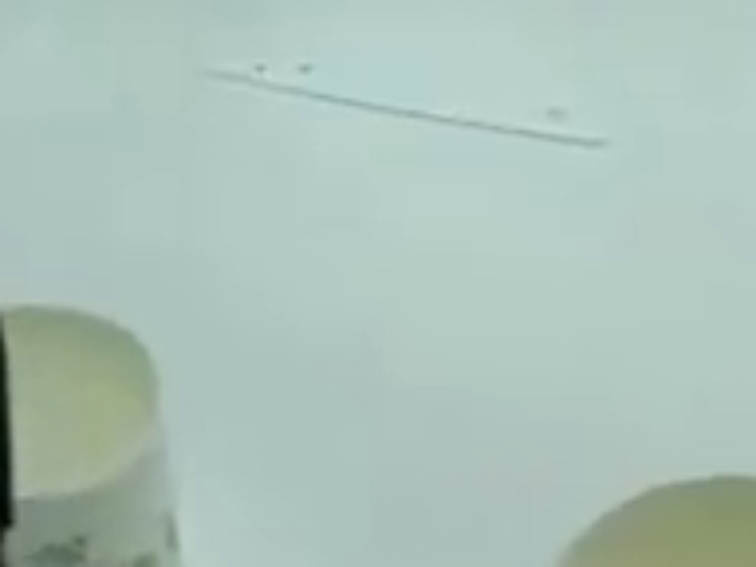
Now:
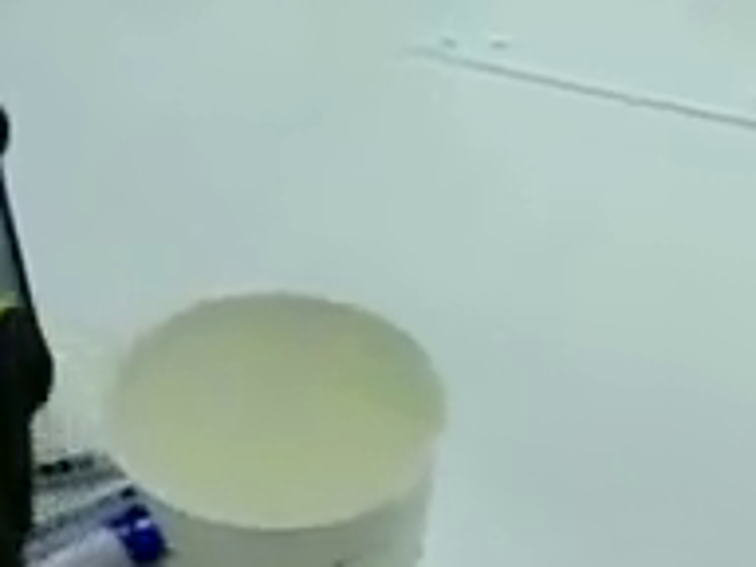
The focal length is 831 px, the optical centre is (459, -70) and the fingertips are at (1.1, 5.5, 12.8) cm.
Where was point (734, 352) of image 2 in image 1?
[515, 356]
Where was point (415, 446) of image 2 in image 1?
[132, 432]
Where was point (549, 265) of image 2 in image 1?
[336, 278]
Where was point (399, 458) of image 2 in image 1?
[118, 441]
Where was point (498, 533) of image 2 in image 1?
[276, 531]
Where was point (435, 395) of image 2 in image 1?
[149, 388]
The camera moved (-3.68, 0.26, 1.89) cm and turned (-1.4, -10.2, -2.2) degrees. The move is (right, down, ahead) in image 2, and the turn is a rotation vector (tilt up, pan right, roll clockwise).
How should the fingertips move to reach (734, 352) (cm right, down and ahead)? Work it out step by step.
In image 1: (515, 356)
Lens distortion: too large to triangulate
Depth ≈ 27.0 cm
Right of the camera ≈ 10.3 cm
Down from the camera ≈ 15.8 cm
From the fingertips = (right, down, depth) − fingertips = (10.3, 15.8, 27.0) − (1.1, 5.5, 12.8) = (9.2, 10.3, 14.2) cm
Would the fingertips close on that exact spot? no
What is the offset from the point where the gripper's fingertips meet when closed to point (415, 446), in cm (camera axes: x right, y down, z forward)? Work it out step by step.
In image 1: (132, 432)
Lens distortion: too large to triangulate
Depth ≈ 13.6 cm
Right of the camera ≈ -0.8 cm
Down from the camera ≈ 9.9 cm
From the fingertips = (right, down, depth) − fingertips = (-0.8, 9.9, 13.6) − (1.1, 5.5, 12.8) = (-1.9, 4.4, 0.8) cm
Would the fingertips close on that exact spot? no
